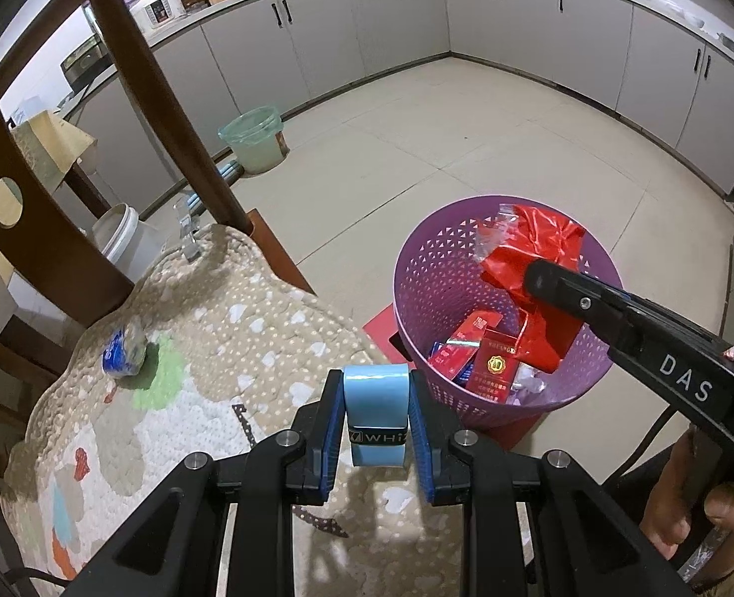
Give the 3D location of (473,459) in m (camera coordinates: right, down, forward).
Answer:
(0.026, 0.039, 0.064)

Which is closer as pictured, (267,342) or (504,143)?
(267,342)

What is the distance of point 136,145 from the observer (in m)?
0.937

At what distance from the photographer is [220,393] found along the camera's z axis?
0.688ft

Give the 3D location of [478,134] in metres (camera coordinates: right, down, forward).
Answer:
(0.431, -0.643, 1.020)

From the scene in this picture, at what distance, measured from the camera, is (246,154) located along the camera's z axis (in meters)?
1.038

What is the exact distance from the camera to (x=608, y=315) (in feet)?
0.280

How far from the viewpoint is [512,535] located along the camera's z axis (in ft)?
0.131

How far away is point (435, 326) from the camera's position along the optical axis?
0.415 m

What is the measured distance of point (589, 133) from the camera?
0.960m

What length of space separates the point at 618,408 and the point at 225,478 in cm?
74.3

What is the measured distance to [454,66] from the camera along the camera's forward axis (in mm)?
1469

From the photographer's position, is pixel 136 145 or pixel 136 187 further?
pixel 136 187

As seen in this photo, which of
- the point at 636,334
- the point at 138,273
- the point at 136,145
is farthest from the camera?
the point at 136,145

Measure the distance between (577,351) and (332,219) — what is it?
0.769 meters

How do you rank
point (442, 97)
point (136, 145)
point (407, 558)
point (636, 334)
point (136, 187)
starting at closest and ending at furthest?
1. point (636, 334)
2. point (407, 558)
3. point (136, 145)
4. point (136, 187)
5. point (442, 97)

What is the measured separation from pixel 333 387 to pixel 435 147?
110.9cm

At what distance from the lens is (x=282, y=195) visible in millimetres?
1013

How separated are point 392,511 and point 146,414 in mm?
228

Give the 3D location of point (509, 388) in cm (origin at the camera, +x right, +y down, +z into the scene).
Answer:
(17.1, 10.9, 33.0)

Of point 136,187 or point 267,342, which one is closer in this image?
point 267,342

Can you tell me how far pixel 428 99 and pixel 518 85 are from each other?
0.587m

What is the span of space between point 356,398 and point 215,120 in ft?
4.942
